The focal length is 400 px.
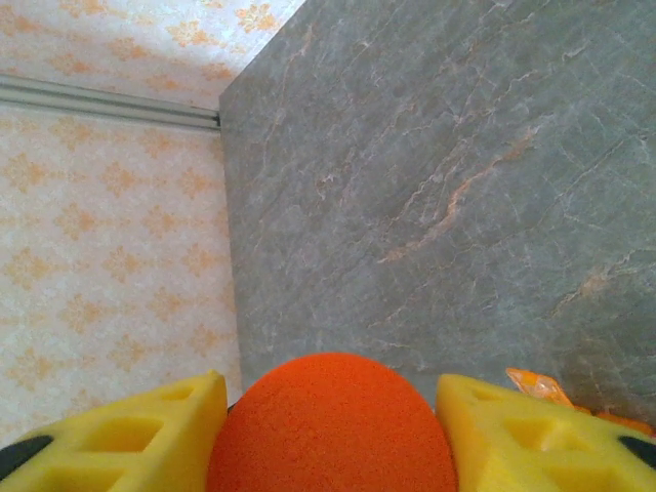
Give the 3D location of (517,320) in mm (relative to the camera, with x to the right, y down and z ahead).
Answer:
(129, 54, 278)

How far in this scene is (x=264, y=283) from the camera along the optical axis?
0.58m

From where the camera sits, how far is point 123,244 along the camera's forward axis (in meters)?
0.66

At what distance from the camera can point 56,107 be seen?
60.8 cm

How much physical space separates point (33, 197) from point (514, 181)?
65.1cm

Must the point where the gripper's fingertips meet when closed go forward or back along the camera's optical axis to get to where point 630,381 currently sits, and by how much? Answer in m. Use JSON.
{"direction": "forward", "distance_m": 0.132}

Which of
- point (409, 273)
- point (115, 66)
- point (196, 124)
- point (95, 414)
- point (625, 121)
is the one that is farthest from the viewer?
point (196, 124)

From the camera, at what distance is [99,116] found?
2.133 ft

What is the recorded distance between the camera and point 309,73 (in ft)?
1.55

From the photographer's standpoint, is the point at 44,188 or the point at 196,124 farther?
the point at 196,124

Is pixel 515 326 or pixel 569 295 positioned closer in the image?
pixel 569 295

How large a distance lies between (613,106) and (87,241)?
680 millimetres

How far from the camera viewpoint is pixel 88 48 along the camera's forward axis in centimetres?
53.0

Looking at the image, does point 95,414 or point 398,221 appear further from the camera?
point 398,221

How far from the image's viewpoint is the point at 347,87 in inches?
16.35

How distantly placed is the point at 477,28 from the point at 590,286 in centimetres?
19.9

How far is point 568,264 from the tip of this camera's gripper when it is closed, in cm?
21.7

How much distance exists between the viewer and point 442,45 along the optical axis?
1.050 ft

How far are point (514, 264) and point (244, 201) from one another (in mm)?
443

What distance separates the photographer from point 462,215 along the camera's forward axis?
31.0 centimetres

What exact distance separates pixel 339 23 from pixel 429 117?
0.17 m

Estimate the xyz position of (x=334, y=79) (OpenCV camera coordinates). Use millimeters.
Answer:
(3, -177, 432)

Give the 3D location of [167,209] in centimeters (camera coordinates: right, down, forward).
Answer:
(-29.0, -5.8, 70.4)

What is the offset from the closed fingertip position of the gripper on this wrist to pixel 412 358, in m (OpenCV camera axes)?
(0.071, 0.068, 0.264)

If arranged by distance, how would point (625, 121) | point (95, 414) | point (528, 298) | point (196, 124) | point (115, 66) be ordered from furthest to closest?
point (196, 124) > point (115, 66) > point (528, 298) > point (625, 121) > point (95, 414)

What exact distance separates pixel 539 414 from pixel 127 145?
744mm

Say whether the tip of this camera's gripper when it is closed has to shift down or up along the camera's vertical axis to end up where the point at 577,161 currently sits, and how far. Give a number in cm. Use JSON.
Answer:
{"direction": "up", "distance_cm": 8.5}
